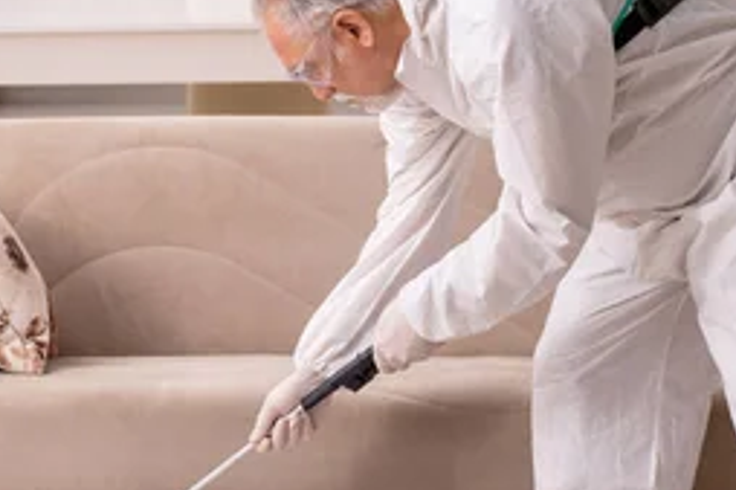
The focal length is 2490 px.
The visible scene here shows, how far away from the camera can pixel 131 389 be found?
11.1 feet

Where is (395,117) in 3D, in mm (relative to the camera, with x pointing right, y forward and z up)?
(35, 3146, 161)

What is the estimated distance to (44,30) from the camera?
547 centimetres

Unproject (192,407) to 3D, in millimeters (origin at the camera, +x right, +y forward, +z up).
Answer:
(-235, 3365, -218)

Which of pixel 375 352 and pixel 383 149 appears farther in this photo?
pixel 383 149

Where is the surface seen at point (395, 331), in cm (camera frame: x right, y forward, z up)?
(3, 304, -11)

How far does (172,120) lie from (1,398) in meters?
0.70

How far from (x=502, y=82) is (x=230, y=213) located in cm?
114

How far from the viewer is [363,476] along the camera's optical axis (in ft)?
11.0

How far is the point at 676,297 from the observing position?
3.22 meters

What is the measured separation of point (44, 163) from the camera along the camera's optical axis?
3.88 m

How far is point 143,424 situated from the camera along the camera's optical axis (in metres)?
3.36

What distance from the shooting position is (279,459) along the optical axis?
3.35 meters

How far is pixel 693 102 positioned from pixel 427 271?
39 cm

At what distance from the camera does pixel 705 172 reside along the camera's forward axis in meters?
3.11

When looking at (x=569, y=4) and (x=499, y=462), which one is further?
(x=499, y=462)

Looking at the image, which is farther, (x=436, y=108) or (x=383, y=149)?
(x=383, y=149)

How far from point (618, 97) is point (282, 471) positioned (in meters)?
0.72

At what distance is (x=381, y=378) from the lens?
3.42 meters

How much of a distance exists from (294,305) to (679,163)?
3.02 ft
